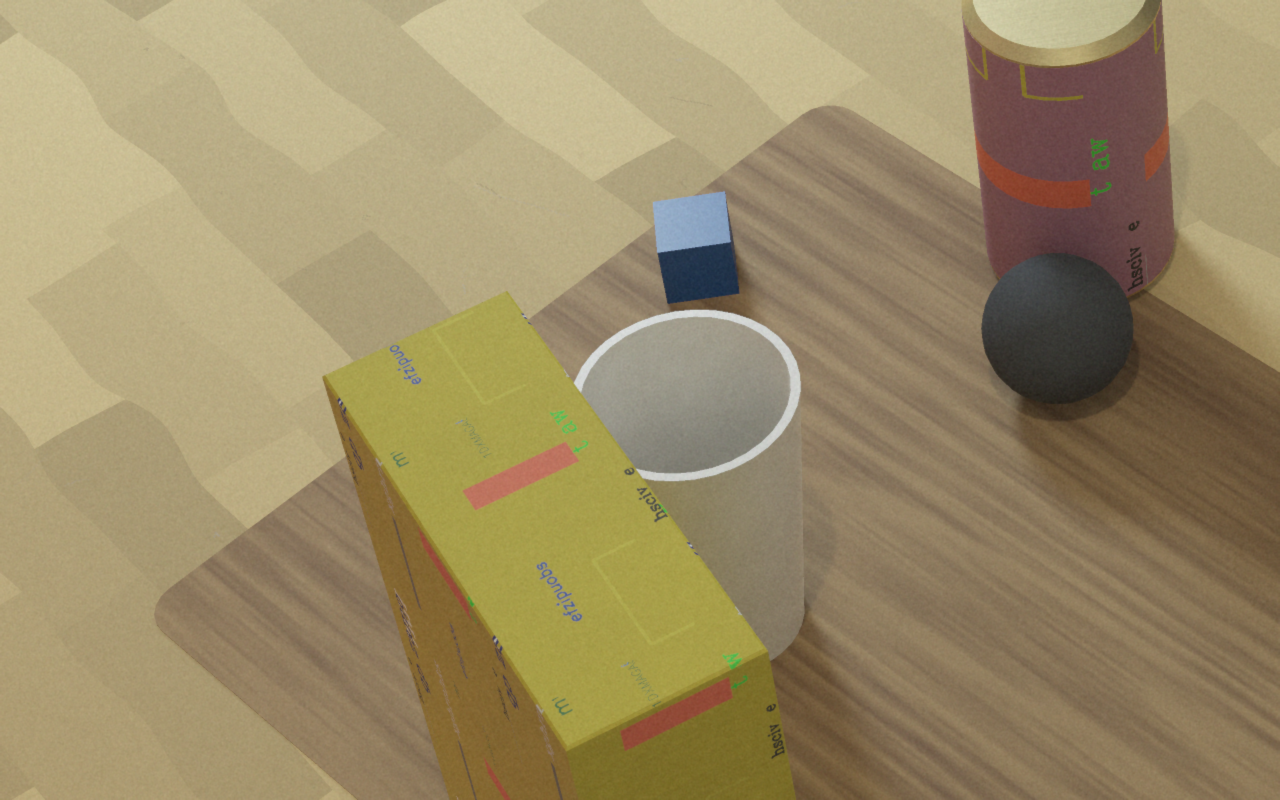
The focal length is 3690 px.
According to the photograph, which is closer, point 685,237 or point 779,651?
point 779,651

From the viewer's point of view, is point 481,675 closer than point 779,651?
Yes

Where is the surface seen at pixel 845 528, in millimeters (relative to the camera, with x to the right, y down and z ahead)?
(69, 43, 1235)

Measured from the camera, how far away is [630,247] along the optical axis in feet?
4.40

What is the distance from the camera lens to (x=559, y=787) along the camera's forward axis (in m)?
0.94

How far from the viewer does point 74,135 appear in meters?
1.43

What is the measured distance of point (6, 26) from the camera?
1.48m

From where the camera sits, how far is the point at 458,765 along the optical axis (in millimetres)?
1100

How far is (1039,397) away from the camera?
124.0 cm

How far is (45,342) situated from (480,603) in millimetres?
449

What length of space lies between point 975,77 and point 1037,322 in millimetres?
85

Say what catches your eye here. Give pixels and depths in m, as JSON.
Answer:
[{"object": "cup", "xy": [708, 419], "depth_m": 1.190}, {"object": "ball", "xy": [1057, 328], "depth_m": 1.223}]

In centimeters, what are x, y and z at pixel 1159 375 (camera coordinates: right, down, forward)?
(17.8, -0.8, 126.2)

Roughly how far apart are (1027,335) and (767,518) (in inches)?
5.28

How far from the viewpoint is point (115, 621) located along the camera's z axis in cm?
125.5

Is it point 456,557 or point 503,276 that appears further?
point 503,276

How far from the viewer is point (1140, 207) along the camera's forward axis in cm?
125.7

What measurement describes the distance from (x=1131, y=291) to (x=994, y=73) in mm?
110
